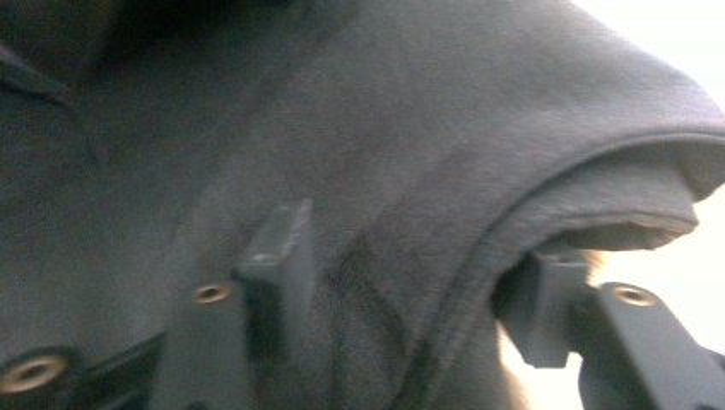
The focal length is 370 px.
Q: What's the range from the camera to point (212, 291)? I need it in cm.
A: 7.1
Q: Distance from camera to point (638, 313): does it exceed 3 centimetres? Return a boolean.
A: True
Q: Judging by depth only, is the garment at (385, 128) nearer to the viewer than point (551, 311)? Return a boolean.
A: False
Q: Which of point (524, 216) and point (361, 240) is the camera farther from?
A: point (361, 240)
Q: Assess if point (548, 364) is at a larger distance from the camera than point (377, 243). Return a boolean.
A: False
